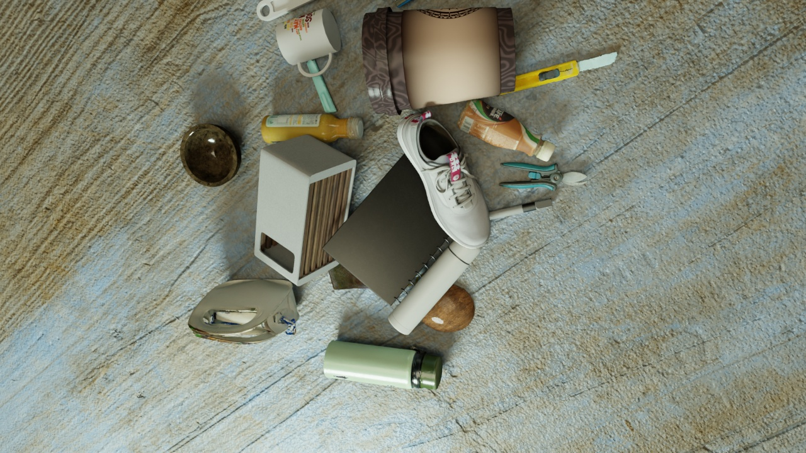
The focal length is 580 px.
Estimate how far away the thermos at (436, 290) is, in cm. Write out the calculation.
Edge pixels: (466, 247), (394, 329)
Real size parallel to the image plane: about 20.1 cm
Size in pixels = sqrt((466 - 394)^2 + (329 - 247)^2) = 109 px
Depth = focal length * real size / size in pixels = 580 * 20.1 / 109 = 107.0 cm
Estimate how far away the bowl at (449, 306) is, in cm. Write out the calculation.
Edge pixels: (468, 292), (435, 330)
Real size parallel to the image plane: about 9.7 cm
Size in pixels = sqrt((468 - 435)^2 + (330 - 292)^2) = 50 px
Depth = focal length * real size / size in pixels = 580 * 9.7 / 50 = 112.5 cm
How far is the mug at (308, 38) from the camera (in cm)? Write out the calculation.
Edge pixels: (281, 53), (340, 33)
Real size parallel to the image plane: about 10.9 cm
Size in pixels = sqrt((340 - 281)^2 + (53 - 33)^2) = 62 px
Depth = focal length * real size / size in pixels = 580 * 10.9 / 62 = 102.0 cm
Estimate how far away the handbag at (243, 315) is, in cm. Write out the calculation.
Edge pixels: (189, 317), (298, 317)
Real size parallel to the image plane: about 21.4 cm
Size in pixels = 298 - 189 = 109 px
Depth = focal length * real size / size in pixels = 580 * 21.4 / 109 = 113.9 cm
